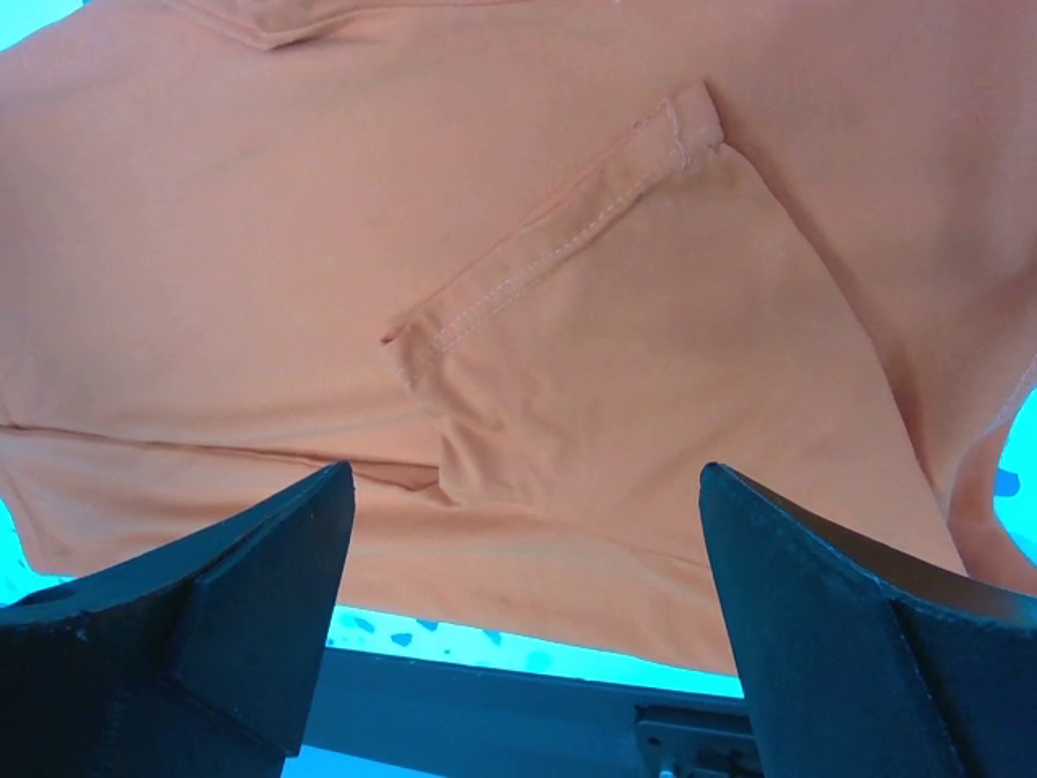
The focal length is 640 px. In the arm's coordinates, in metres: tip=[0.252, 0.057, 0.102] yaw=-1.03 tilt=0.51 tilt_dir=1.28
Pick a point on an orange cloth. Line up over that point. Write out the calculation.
Orange cloth: at (535, 258)
Going straight down, the gripper lands at: (621, 328)
Error right in the image ≈ -0.032 m
Error up in the image ≈ 0.023 m
Image right, in the arm's axes = (cos(yaw), sin(yaw)) = (cos(-1.03), sin(-1.03)) = (0.515, -0.857)
Image up, in the arm's axes = (-sin(yaw), cos(yaw)) = (0.857, 0.515)
Move = error right × image right + error up × image up = -0.032 × (0.515, -0.857) + 0.023 × (0.857, 0.515) = (0.003, 0.039) m
Goal = tip + move = (0.252, 0.057) + (0.003, 0.039) = (0.255, 0.096) m
Distance to move = √(0.003² + 0.039²) = 0.039 m
Already lined up (within 0.02 m)? 0.039 ≥ 0.02, so no
